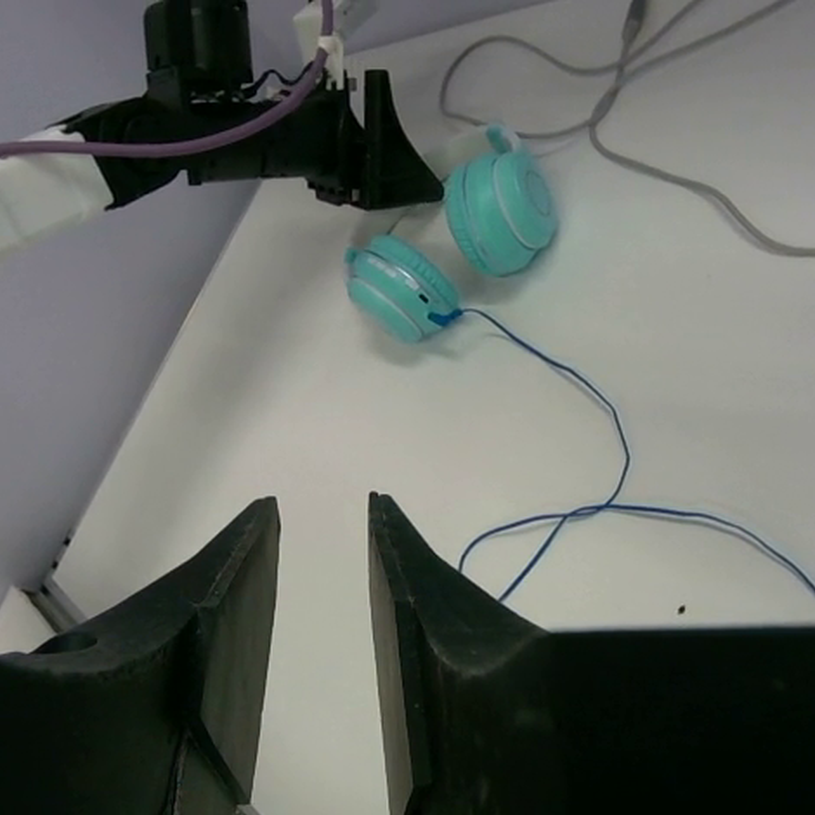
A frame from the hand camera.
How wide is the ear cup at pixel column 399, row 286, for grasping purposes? 5.6 cm
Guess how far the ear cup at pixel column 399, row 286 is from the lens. 47.9 cm
